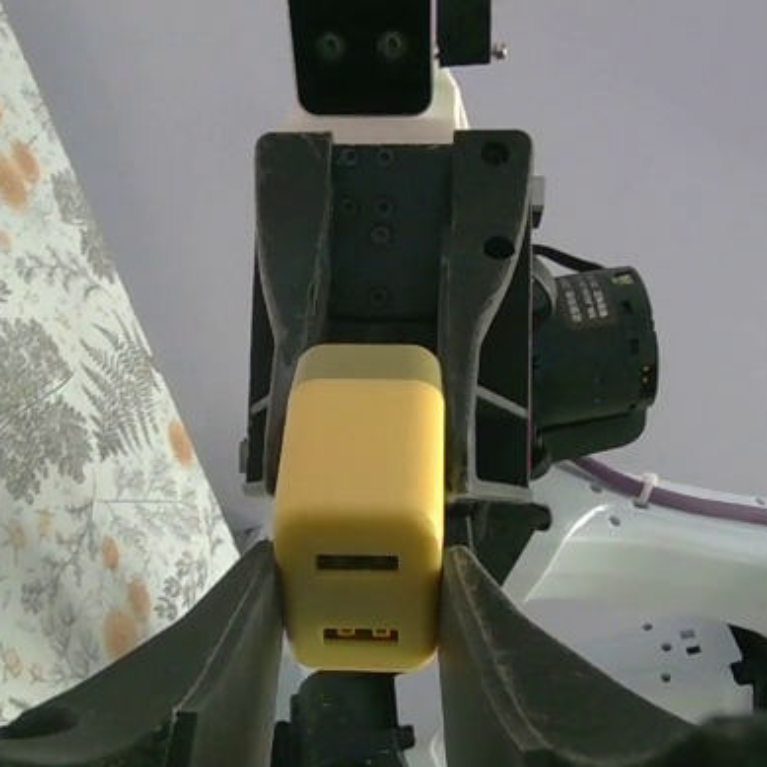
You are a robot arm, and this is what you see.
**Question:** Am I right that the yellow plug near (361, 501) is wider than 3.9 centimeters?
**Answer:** no

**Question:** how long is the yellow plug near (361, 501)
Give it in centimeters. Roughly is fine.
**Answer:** Around 6 centimeters long.

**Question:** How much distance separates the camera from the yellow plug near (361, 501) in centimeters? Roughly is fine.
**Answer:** 12 centimeters from the camera.

